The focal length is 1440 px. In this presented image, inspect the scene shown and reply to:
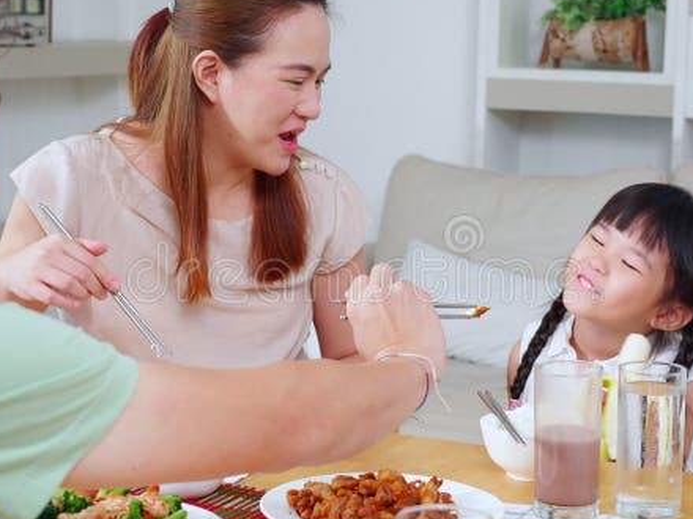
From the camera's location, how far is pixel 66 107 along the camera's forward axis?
4.35 meters

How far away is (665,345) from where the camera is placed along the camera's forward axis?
2289 millimetres

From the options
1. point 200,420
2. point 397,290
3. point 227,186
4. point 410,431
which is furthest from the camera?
point 410,431

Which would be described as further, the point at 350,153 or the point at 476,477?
the point at 350,153

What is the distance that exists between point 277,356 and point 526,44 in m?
2.24

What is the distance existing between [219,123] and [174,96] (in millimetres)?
85

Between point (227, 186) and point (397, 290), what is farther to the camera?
point (227, 186)

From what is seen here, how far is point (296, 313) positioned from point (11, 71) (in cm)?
170

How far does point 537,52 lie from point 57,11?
4.67ft

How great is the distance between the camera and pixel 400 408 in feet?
4.08

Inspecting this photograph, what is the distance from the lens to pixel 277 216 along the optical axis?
2.22m

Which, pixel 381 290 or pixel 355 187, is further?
pixel 355 187

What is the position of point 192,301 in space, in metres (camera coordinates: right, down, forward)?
(-0.23, 0.06, 2.16)

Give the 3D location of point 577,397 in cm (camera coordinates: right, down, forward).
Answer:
(25, 15, 154)

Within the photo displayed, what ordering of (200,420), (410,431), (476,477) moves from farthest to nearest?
(410,431) → (476,477) → (200,420)

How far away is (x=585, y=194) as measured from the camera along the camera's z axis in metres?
3.72

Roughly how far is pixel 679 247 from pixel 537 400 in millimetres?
790

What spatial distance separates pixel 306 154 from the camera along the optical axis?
2386 millimetres

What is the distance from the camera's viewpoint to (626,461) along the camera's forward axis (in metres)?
1.55

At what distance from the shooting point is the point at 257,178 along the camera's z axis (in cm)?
225

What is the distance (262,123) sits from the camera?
2.12 metres

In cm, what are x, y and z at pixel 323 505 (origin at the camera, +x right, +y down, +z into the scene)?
(-2, 25, 143)

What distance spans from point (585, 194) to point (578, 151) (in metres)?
0.58
